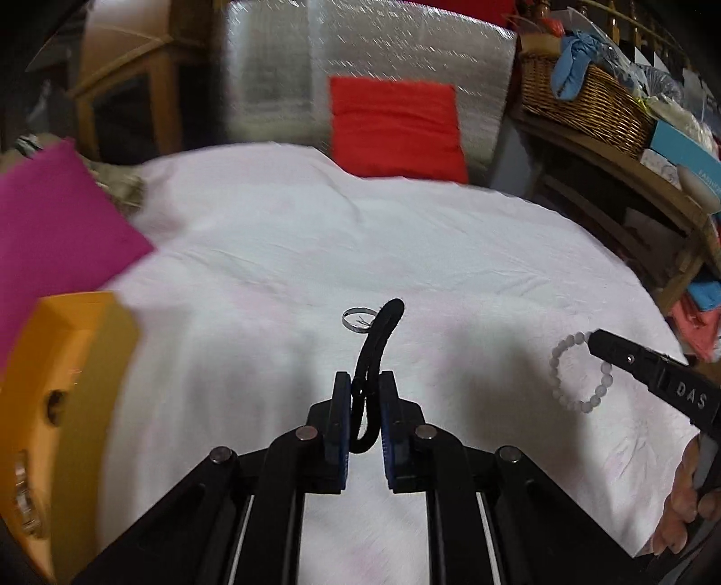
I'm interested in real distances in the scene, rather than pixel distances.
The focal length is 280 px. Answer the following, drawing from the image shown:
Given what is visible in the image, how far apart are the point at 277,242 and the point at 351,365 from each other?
21.4cm

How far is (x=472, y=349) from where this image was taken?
0.23 metres

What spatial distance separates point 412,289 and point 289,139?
0.83 m

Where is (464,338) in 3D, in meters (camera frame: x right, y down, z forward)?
(0.099, 0.029, 0.243)

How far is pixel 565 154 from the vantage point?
0.73 meters

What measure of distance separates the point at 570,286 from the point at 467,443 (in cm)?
30.1

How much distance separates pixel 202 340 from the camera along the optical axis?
226mm

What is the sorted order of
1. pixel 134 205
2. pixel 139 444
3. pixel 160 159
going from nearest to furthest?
pixel 139 444 → pixel 134 205 → pixel 160 159

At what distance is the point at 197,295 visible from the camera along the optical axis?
268 millimetres

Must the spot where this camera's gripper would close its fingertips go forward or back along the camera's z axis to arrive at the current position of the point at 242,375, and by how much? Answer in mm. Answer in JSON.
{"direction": "forward", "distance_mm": 76}

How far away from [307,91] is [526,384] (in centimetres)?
97.1

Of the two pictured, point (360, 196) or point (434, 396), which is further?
point (360, 196)

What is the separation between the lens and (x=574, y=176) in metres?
0.73

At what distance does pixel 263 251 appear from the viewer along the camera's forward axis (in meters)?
0.34

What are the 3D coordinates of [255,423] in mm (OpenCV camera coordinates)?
(-75, 84, 178)

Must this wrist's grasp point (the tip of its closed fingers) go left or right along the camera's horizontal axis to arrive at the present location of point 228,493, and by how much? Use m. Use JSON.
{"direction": "left", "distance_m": 0.033}

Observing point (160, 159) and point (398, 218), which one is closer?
point (398, 218)

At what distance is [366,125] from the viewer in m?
0.66

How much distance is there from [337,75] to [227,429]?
3.182ft

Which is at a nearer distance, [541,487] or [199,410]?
[541,487]

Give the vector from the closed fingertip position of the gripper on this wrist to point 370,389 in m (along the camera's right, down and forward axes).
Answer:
(0.005, 0.000, -0.019)

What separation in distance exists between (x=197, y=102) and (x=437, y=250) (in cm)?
89.0

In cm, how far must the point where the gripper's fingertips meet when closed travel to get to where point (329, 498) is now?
9.0

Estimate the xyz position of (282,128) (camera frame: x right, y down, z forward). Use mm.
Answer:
(-262, -617, 787)

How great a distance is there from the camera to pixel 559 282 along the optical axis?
32.1 cm

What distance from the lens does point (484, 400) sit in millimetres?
199

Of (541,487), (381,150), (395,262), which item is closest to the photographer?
(541,487)
